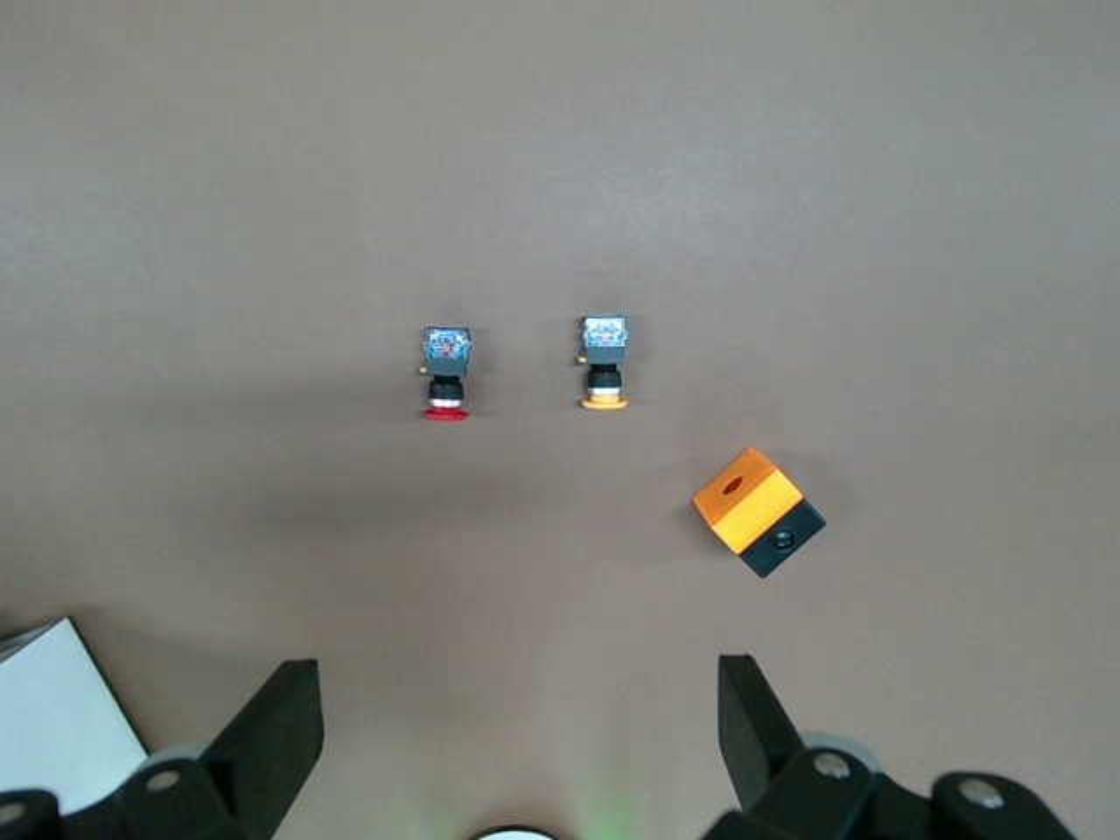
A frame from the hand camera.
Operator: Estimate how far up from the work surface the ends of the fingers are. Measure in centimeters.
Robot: 43.8 centimeters
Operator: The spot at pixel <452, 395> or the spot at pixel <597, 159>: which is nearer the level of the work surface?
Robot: the spot at pixel <597, 159>
